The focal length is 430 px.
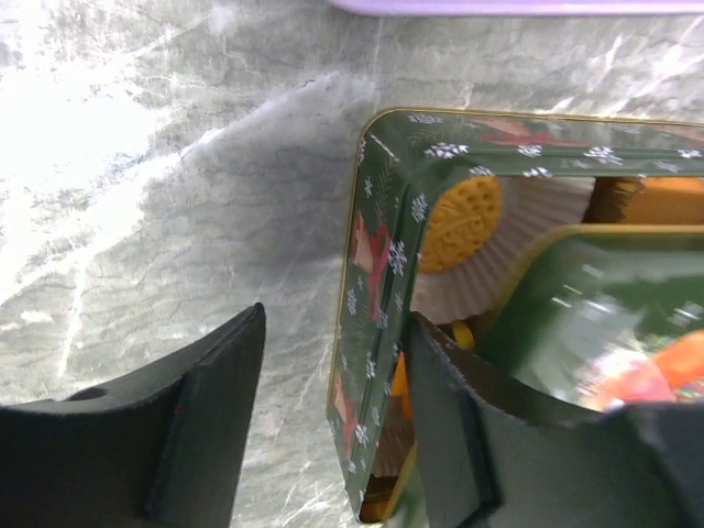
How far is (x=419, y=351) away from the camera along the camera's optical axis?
119mm

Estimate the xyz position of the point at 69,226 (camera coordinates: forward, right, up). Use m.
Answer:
(0.138, -0.091, 0.013)

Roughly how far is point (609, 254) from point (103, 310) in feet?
0.591

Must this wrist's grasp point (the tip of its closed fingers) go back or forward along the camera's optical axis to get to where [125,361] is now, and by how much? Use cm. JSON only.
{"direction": "forward", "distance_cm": 2.5}

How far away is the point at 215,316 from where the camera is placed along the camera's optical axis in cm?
17.4

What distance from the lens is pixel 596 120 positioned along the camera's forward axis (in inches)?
6.64

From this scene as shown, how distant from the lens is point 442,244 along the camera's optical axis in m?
0.166

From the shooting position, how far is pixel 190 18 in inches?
4.57

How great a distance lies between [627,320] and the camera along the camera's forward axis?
147 millimetres

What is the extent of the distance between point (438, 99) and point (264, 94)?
0.059 meters

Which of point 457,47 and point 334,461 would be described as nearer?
point 457,47

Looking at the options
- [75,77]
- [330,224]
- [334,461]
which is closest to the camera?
[75,77]

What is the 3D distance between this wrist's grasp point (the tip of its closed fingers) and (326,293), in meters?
0.034

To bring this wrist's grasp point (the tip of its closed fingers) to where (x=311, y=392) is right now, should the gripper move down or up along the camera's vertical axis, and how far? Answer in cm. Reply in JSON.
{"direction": "down", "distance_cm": 4.5}

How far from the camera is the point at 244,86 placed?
0.129 meters

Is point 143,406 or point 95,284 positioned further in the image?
point 95,284

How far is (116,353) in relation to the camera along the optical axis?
17.1 cm

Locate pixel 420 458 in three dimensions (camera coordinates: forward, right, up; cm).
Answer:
(11.7, 1.9, -5.2)

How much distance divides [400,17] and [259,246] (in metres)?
0.090

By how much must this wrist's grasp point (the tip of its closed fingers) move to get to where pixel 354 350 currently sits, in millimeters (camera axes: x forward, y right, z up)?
(21, 8, -15)

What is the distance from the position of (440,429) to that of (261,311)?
78 mm

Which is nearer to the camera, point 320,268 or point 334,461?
point 320,268

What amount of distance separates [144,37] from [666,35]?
0.581 feet

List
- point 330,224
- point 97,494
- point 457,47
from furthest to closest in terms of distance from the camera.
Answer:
point 330,224 > point 457,47 > point 97,494

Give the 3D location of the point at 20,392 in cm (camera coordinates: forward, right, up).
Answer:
(17.0, -13.2, -5.0)

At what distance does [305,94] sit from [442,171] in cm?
5.6

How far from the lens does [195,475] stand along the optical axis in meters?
0.086
